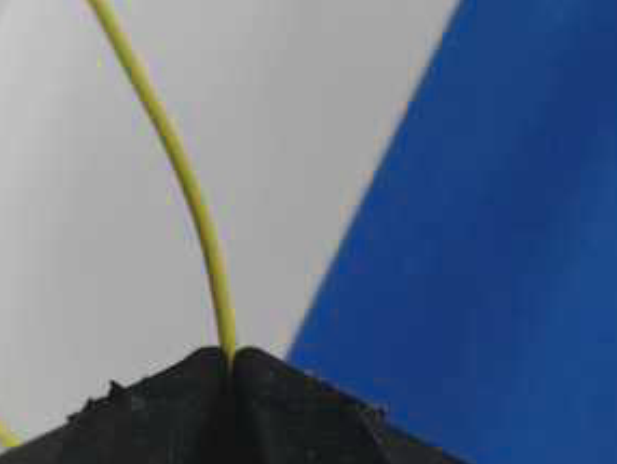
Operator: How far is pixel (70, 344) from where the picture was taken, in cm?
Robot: 26.1 cm.
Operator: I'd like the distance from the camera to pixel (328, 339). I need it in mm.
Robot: 285 mm.
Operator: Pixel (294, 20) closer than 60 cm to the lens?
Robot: Yes.
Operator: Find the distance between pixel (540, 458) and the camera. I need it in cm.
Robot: 30.2 cm.
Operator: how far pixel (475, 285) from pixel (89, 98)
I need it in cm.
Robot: 9.3 cm.
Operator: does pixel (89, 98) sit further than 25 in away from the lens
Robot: No.
